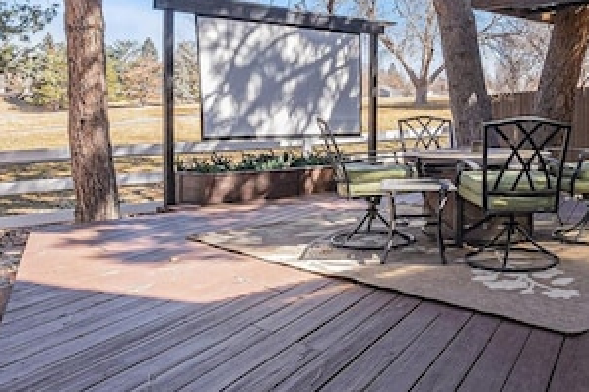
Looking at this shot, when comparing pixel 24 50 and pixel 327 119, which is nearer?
pixel 327 119

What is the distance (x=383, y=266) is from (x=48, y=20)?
299 inches

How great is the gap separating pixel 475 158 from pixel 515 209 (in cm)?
75

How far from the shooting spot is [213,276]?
11.8 ft

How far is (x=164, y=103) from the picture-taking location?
613 centimetres

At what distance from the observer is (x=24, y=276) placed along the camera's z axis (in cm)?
384

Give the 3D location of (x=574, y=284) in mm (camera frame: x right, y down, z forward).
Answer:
(1492, 483, 3029)

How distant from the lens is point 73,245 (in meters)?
4.72

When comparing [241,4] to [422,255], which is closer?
[422,255]

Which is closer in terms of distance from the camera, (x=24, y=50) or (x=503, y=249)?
(x=503, y=249)

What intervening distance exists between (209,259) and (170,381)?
1780 millimetres

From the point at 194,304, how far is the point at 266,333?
0.60 m

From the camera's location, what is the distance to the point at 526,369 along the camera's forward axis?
2.10m

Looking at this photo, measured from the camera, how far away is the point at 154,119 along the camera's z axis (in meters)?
18.4

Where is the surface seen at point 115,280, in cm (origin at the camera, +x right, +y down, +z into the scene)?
(-94, 45, 365)

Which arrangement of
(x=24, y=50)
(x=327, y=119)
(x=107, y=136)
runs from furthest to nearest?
(x=24, y=50) → (x=327, y=119) → (x=107, y=136)

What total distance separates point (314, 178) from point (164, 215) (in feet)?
6.12

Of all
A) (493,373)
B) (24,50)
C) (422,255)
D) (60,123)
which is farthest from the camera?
(60,123)

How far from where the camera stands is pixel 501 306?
107 inches

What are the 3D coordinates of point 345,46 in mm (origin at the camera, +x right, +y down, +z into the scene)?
(635, -1835, 7211)

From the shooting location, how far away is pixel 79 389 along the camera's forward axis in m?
2.27

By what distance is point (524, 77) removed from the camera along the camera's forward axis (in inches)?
667

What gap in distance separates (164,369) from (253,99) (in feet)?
15.1
